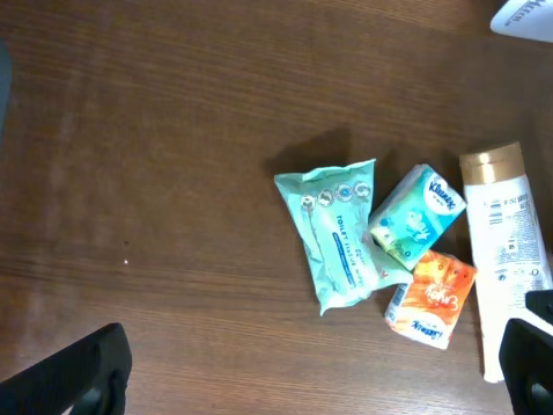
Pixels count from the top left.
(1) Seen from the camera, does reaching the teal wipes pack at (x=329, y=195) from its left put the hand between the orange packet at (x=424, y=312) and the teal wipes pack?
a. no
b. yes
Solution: a
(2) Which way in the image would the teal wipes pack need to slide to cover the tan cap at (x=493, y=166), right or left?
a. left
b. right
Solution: b
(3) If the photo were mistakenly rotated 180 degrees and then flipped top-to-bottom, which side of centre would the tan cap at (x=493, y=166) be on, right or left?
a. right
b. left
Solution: b
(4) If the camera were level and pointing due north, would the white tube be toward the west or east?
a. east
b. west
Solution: a
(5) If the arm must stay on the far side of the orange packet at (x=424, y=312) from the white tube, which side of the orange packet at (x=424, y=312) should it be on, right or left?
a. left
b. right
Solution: a
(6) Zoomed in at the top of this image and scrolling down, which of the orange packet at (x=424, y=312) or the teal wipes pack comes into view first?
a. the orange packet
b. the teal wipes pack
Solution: b
